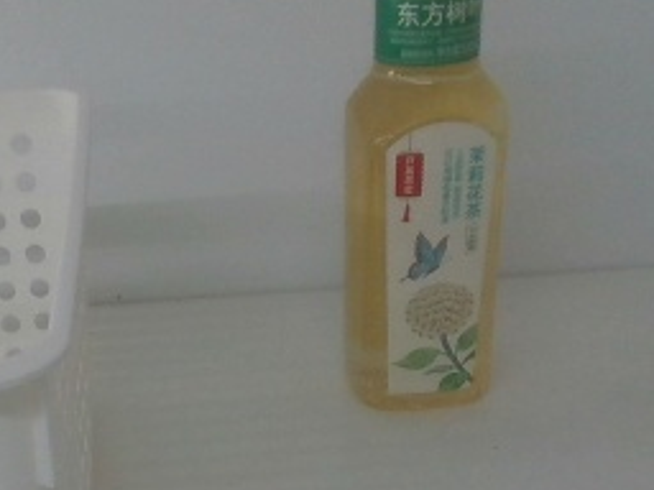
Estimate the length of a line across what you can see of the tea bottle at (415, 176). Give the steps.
Actual span ≈ 6.3 cm
Edges: (346, 176), (504, 176)
Span in the image = 504 - 346 = 158 px
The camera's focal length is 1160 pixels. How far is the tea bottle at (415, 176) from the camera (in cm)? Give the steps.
Depth = focal length × actual span / span in the image = 1160 × 6.3 / 158 = 46.3 cm
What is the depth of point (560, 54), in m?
0.595
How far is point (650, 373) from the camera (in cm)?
55.2
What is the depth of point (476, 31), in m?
0.442
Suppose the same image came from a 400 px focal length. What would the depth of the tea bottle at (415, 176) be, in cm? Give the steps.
Depth = focal length × actual span / span in the image = 400 × 6.3 / 158 = 15.9 cm
